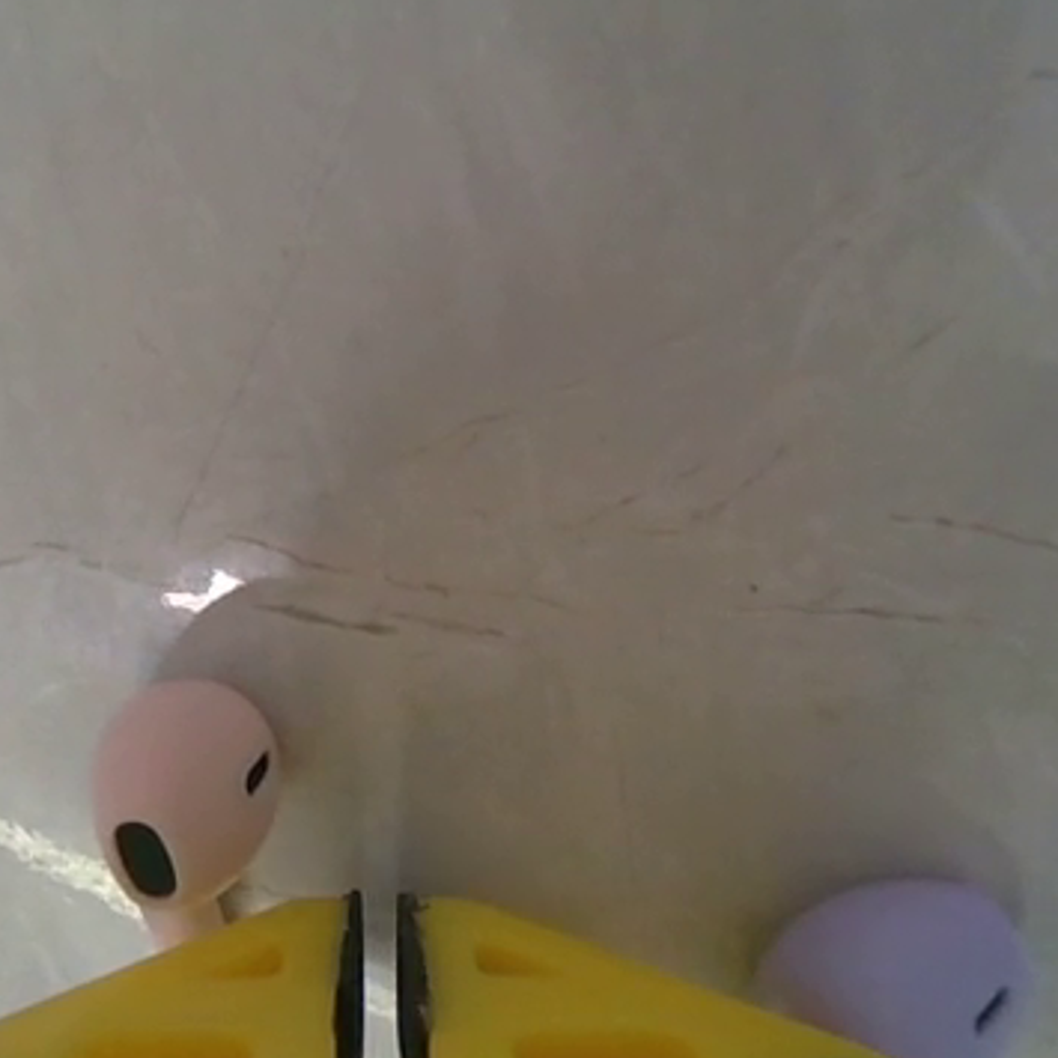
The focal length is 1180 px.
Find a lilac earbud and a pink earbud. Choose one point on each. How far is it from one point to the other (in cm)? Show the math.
Lilac earbud: at (904, 982), depth ≈ 8.0 cm
Pink earbud: at (183, 806), depth ≈ 8.0 cm
Gap in the image plane ≈ 5.1 cm
Depth gap = 8.0 - 8.0 = 0.0 cm
Total distance = √(gap in the image plane² + depth gap²) = √(5.1² + 0.0²) = 5.1 cm
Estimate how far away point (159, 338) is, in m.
0.079
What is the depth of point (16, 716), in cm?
9.7
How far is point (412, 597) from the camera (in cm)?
8.2
